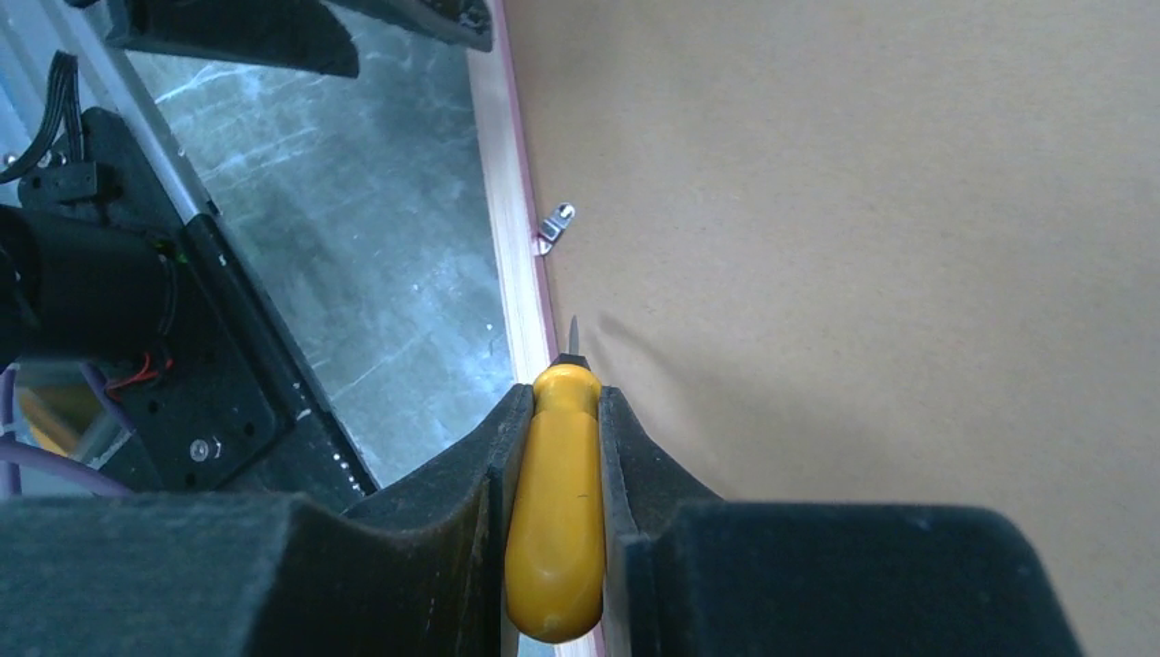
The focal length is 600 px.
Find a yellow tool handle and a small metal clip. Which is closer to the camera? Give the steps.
Yellow tool handle: at (553, 560), depth ≈ 8.9 cm
Small metal clip: at (557, 222), depth ≈ 22.9 cm
Depths: 8.9 < 22.9
Answer: yellow tool handle
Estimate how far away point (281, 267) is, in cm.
27.6
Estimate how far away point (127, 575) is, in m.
0.031
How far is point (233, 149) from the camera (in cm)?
28.6
